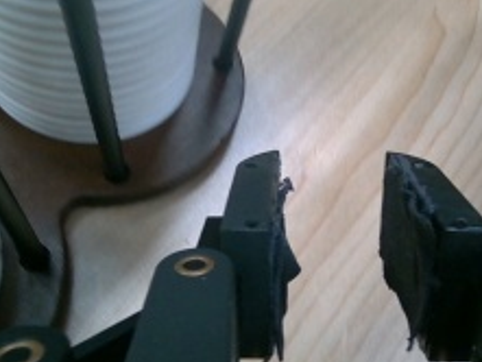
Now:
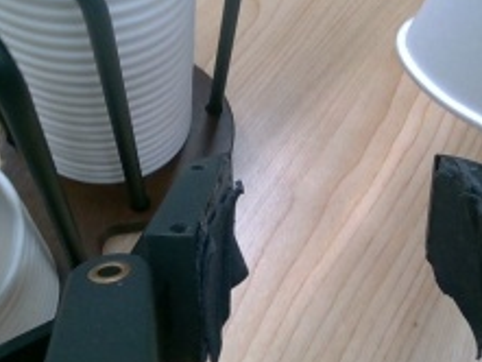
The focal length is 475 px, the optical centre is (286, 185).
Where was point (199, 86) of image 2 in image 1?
[207, 32]
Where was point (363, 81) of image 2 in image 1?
[397, 43]
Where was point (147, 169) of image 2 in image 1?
[128, 130]
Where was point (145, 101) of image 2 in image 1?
[130, 42]
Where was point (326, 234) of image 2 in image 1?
[338, 225]
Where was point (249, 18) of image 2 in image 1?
out of view
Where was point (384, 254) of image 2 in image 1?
hidden
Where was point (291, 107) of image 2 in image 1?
[311, 66]
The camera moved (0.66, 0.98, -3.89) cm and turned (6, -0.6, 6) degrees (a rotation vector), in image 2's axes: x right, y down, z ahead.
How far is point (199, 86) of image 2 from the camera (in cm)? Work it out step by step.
Match in image 1: (207, 32)
Lens distortion: small
Corrected for the turn = (207, 32) rotated by (-6, 0.6, -6) degrees = (202, 94)
Disparity in y = 94 - 86 = 8 px, too small to triangulate
Estimated depth ≈ 24.8 cm
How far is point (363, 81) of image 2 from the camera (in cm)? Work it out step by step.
Match in image 1: (397, 43)
Lens distortion: small
Corrected for the turn = (397, 43) rotated by (-6, 0.6, -6) degrees = (387, 85)
Disparity in x = 387 - 363 = 24 px
Pixels from centre = 387 - 286 = 101 px
Depth = (focal length × move right - pixels from centre × move ahead) / disparity = (475 × 0.66 - 101 × (-3.89)) / 24 = (313.5 - (-392.89)) / 24 = 706.39 / 24 = 29.4 cm
